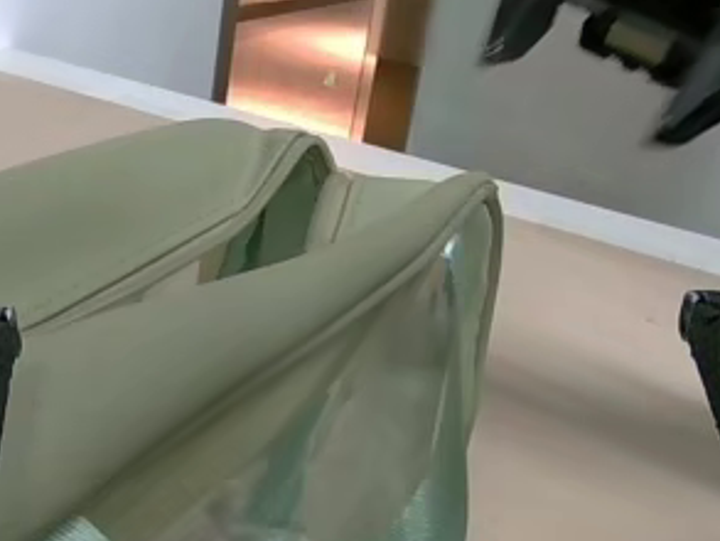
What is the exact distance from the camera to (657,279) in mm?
649

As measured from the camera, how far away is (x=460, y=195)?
0.259 m

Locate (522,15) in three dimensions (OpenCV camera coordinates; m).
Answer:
(0.047, -0.075, 0.287)

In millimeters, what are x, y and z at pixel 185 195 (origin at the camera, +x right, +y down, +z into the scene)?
(-44, -19, 240)

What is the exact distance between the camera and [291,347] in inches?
7.11

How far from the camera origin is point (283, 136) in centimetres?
26.1

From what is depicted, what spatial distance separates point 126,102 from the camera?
0.808 m

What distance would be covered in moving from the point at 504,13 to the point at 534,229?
0.423m

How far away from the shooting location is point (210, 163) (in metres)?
0.250

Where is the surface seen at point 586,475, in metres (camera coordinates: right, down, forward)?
(0.092, 0.084, 0.399)

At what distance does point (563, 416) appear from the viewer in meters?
0.443

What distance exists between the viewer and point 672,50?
304 millimetres

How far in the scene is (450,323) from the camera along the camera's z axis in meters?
0.270
